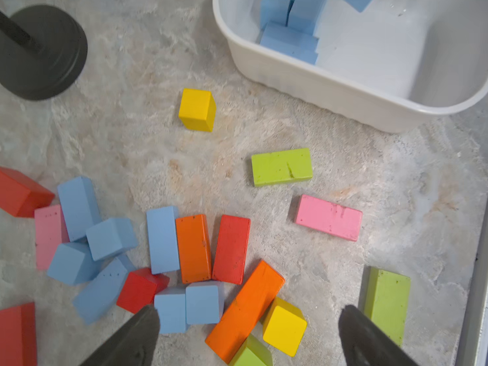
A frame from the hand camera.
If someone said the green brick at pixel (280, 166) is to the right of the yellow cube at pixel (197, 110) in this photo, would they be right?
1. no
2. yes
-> 2
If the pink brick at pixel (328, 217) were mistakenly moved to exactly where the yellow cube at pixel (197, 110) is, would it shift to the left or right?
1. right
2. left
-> 2
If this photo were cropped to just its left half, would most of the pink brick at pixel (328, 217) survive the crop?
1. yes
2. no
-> 2
